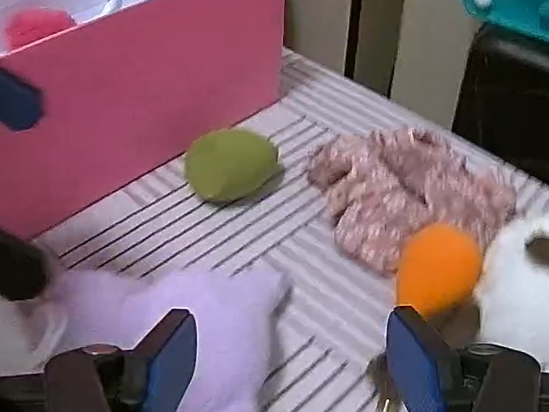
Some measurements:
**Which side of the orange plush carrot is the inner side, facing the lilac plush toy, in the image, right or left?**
Left

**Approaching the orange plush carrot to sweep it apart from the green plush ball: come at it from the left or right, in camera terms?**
Left

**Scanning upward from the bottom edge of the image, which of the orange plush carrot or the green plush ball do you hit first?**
The orange plush carrot

